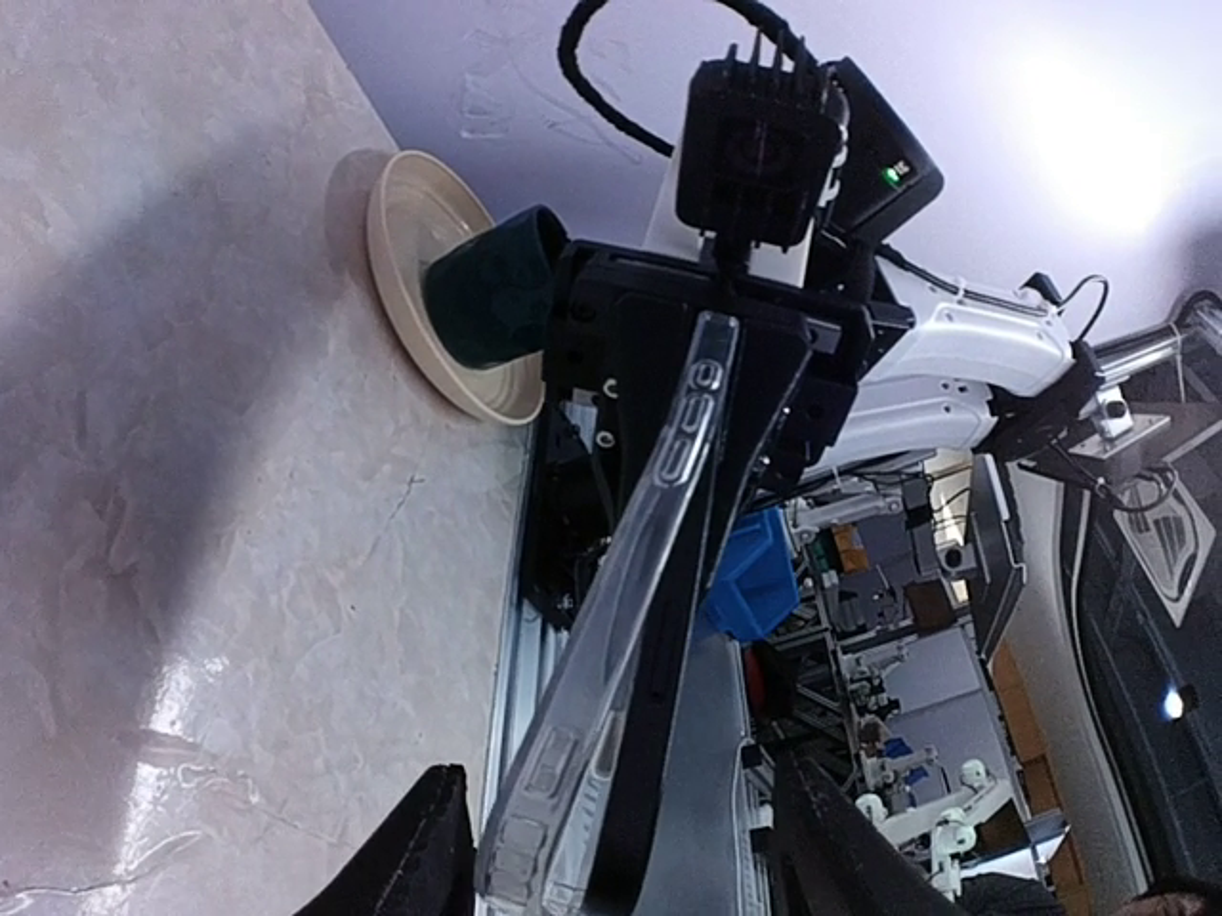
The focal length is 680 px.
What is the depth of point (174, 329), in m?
0.214
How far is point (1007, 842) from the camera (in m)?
2.483
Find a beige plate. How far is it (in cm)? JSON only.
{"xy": [422, 208], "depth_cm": 43.1}
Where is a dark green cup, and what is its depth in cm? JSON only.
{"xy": [489, 287], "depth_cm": 39.4}
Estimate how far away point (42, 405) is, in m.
0.153
